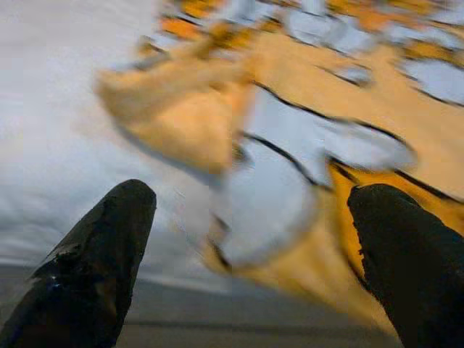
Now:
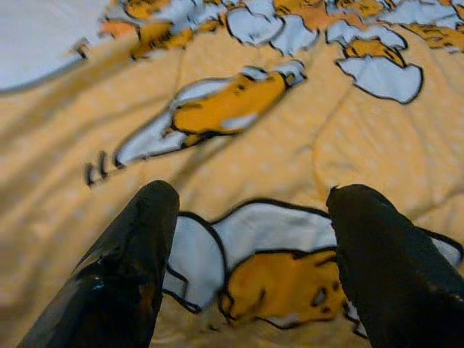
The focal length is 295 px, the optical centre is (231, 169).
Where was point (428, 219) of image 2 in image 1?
out of view
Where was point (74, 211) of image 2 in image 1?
hidden
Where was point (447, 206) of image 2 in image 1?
out of view
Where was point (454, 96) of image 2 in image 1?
out of view
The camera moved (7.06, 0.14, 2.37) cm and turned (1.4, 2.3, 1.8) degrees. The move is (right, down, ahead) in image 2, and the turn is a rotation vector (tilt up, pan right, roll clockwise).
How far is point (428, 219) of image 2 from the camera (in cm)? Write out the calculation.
In image 1: out of view, so can't triangulate
Depth ≈ 26.0 cm
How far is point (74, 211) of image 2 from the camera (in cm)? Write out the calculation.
In image 1: hidden, so can't triangulate
Depth ≈ 26.7 cm
